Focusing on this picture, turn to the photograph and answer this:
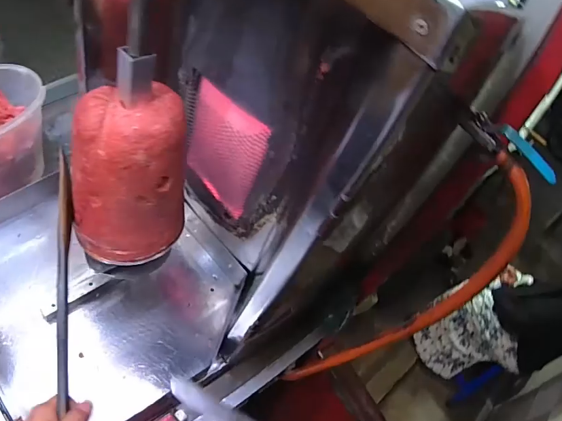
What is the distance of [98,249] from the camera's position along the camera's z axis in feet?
1.41

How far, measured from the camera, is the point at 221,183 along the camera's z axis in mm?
556

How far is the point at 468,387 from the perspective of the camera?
6.708ft

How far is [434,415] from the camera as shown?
6.082 ft

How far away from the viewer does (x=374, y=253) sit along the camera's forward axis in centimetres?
59.4

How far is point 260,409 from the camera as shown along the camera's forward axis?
3.452 ft

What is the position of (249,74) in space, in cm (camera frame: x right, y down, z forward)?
(-2.6, -14.2, 42.2)

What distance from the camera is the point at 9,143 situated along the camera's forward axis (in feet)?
1.78

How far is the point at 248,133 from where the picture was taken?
17.81 inches

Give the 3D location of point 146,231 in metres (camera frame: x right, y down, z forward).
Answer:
(-0.140, 0.021, 0.422)

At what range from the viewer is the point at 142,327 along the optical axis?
1.764ft

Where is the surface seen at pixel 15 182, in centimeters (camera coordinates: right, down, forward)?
(-44.6, -6.6, 61.5)
